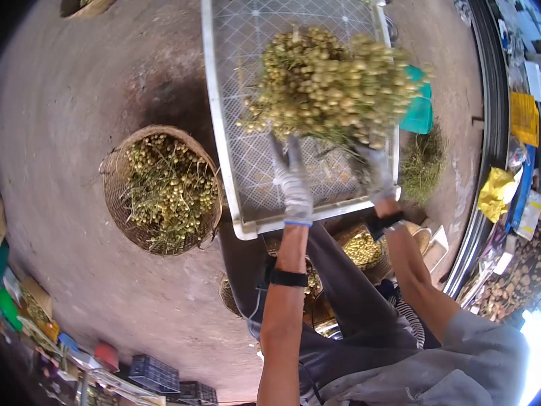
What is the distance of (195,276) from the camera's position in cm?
107.0

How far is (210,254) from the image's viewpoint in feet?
3.406

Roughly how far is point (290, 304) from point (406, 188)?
113.5cm

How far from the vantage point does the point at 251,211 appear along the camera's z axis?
0.638 metres

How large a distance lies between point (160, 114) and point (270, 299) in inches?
32.80

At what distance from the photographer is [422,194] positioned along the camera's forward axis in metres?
1.044

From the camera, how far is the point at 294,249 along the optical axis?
1.105ft

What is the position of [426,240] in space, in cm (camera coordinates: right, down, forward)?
(109.5, 27.4, 114.4)

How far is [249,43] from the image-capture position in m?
0.447

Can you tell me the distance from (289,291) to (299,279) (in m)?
0.030

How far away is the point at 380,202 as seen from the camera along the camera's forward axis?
408 mm

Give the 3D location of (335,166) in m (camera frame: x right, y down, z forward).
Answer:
(0.210, -0.120, 0.647)

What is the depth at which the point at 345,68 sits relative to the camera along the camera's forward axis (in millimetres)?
297

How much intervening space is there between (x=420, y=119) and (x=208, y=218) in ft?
3.639

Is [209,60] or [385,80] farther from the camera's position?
[209,60]

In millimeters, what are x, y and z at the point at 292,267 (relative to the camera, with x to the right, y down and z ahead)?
(35, 105, 326)

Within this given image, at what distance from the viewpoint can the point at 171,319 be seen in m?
1.158

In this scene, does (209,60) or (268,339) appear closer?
(268,339)

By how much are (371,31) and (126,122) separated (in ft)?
3.475

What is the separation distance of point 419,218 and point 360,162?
1.264m
